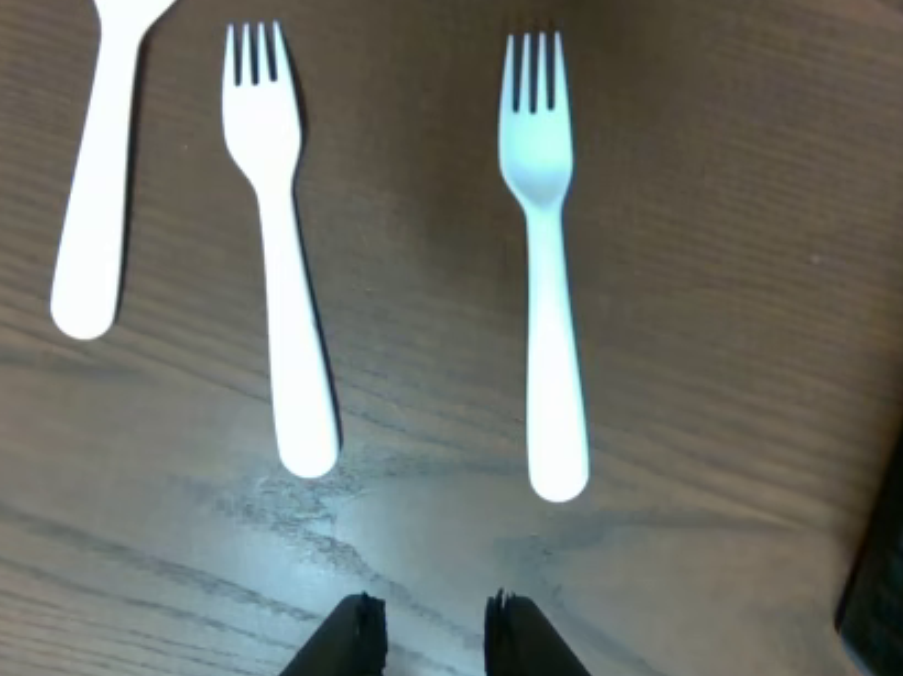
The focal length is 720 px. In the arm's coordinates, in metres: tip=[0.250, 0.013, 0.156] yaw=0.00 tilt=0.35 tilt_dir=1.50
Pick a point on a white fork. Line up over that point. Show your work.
White fork: at (549, 269)
Where the gripper would land: (413, 424)
Gap right in the picture ≈ 0.048 m
Gap up in the picture ≈ 0.057 m
Picture right, in the arm's axes = (cos(yaw), sin(yaw)) = (cos(0.00), sin(0.00)) = (1.000, 0.000)
Picture up, in the arm's axes = (-sin(yaw), cos(yaw)) = (0.000, 1.000)
Move = gap right × picture right + gap up × picture up = 0.048 × (1.000, 0.000) + 0.057 × (0.000, 1.000) = (0.048, 0.057) m
Goal = tip + move = (0.250, 0.013) + (0.048, 0.057) = (0.298, 0.070) m
Distance to move = √(0.048² + 0.057²) = 0.075 m
Lined up to begin with (within 0.02 m)? 0.075 ≥ 0.02, so no
